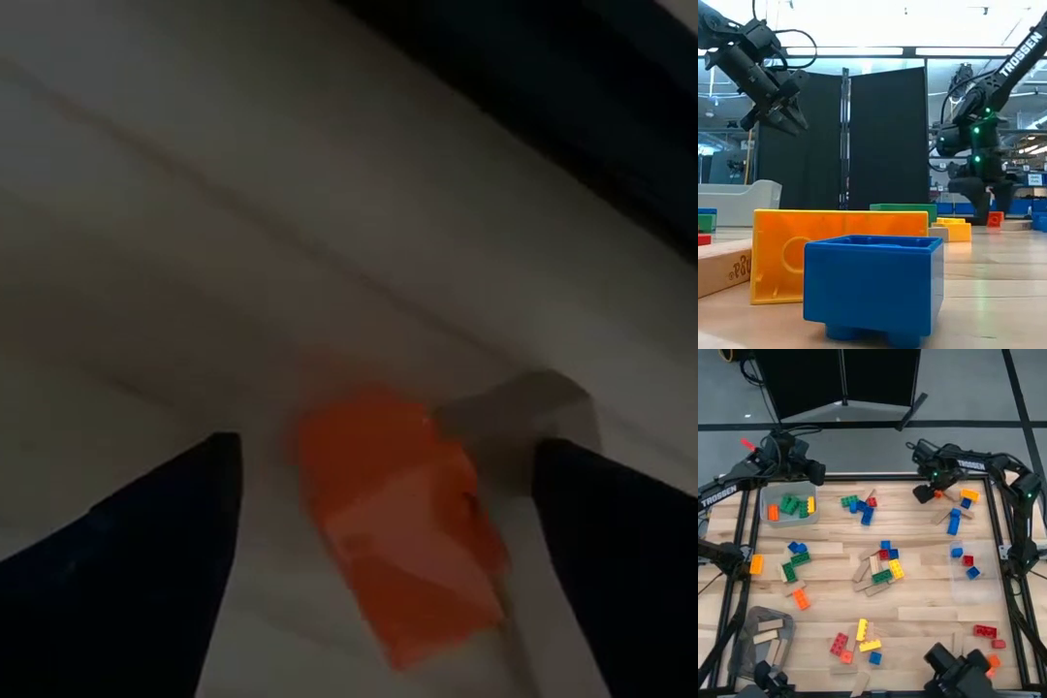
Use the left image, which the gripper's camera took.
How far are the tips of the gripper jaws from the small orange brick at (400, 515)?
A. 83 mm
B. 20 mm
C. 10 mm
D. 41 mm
B
